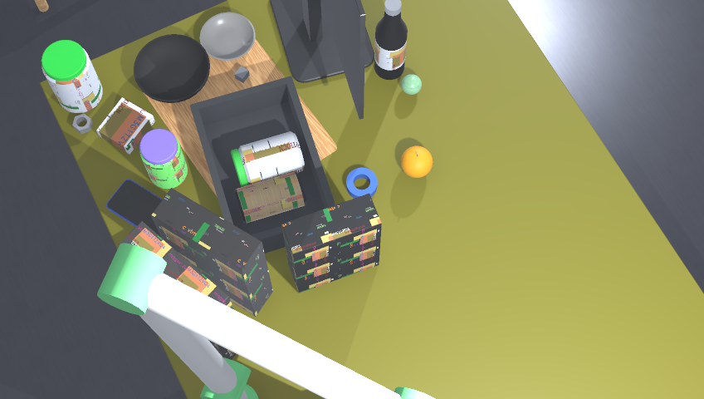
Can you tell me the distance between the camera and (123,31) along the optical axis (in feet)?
10.021

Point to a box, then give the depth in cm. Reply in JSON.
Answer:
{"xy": [333, 243], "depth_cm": 183.8}

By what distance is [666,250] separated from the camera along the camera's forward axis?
2046 millimetres

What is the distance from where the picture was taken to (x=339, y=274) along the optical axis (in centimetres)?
200.3

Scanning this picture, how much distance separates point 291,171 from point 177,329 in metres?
0.657

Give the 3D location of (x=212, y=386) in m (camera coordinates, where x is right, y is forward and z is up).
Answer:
(-0.213, 1.685, -0.286)

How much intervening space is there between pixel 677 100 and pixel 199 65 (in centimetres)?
141.8

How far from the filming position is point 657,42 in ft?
9.968

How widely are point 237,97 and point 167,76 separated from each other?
0.186 meters

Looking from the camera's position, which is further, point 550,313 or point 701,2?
point 701,2

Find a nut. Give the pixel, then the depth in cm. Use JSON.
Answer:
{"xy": [80, 119], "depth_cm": 213.9}

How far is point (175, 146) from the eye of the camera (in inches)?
78.36

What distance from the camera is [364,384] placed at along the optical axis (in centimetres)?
138.3

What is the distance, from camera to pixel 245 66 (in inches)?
86.28

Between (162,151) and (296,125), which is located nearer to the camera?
(162,151)

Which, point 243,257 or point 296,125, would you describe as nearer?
point 243,257

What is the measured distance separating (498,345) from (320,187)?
0.430 meters

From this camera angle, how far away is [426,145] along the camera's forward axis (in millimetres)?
2127

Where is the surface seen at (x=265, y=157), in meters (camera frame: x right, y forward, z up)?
(-0.160, 2.031, 0.077)
